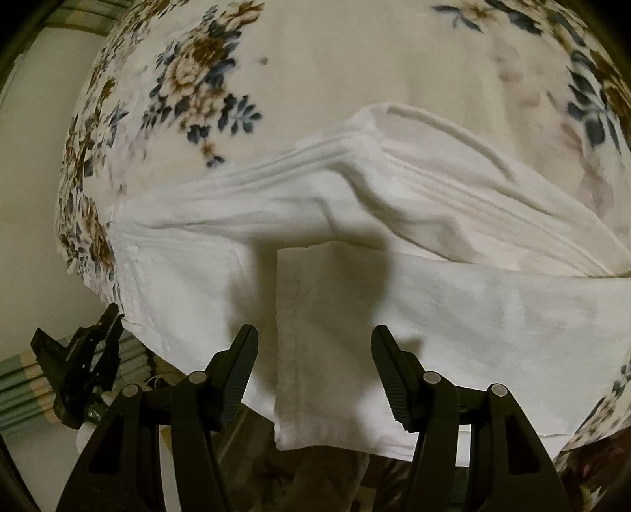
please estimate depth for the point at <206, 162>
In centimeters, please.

17.1

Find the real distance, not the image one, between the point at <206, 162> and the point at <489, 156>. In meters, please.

0.197

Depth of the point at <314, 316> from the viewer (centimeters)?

15.9

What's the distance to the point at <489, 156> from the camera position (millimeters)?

92

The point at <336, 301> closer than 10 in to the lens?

Yep

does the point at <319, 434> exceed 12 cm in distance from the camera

Yep

